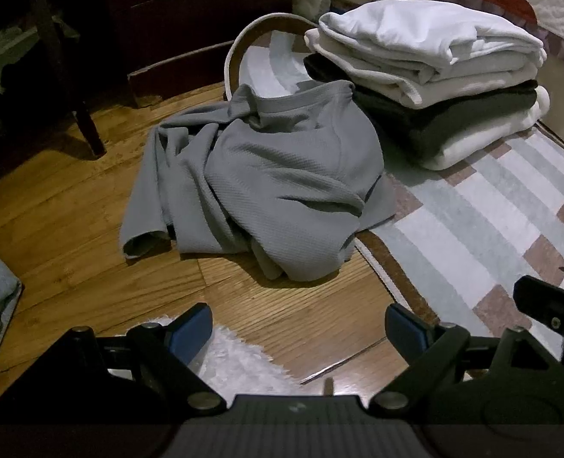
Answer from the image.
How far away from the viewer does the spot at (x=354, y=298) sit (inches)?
12.4 in from the camera.
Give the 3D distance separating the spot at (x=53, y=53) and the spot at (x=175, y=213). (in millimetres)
approx 319 mm
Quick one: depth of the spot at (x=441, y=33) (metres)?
The depth is 0.277 m.
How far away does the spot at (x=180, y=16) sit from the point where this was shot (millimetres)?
Approximately 471 mm.
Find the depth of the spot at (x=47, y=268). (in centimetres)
About 34.8 cm from the camera.
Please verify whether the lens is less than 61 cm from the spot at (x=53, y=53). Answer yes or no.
yes
